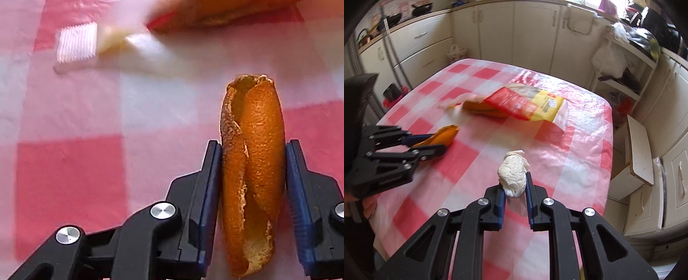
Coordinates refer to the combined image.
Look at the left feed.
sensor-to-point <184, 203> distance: 3.6 in.
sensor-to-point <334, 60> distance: 6.0 in.
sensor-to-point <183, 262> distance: 2.9 in.
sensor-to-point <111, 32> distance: 6.4 in.
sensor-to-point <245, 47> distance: 6.3 in.
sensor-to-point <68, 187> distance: 5.2 in.
